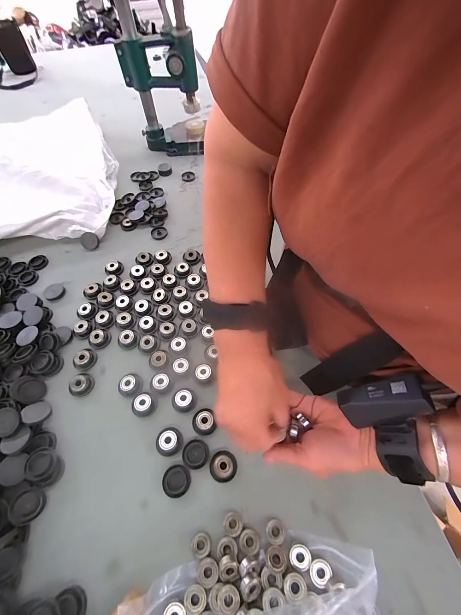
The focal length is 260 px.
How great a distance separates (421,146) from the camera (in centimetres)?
11.6

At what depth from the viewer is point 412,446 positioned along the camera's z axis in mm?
220

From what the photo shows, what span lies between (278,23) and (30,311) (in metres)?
0.474

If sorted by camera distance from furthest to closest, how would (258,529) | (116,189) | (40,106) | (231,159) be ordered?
(40,106), (116,189), (258,529), (231,159)

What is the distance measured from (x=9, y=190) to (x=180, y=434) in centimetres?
64.1

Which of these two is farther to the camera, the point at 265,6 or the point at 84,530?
the point at 84,530

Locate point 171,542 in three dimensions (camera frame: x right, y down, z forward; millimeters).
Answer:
(-62, 247, 273)

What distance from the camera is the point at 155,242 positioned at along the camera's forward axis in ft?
1.686

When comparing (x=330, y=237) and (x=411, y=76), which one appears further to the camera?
(x=330, y=237)

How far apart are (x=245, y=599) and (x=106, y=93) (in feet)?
4.258

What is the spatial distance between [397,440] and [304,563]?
15.8 cm

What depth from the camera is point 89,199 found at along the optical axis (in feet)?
1.801

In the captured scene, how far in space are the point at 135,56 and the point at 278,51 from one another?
59.3 centimetres

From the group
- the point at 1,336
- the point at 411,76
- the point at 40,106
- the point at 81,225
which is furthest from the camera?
the point at 40,106

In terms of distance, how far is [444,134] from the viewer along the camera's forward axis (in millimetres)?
110

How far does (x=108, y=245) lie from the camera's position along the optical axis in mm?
518

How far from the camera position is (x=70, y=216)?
50.4cm

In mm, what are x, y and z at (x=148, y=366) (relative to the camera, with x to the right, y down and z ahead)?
(-120, 86, 379)

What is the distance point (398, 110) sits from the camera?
11.6 cm

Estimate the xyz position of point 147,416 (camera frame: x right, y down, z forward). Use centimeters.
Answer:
(-10.9, 14.3, 34.0)

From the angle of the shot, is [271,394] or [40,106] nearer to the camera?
[271,394]

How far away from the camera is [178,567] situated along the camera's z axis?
26.1 centimetres

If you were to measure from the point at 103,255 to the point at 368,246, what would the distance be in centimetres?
48.4
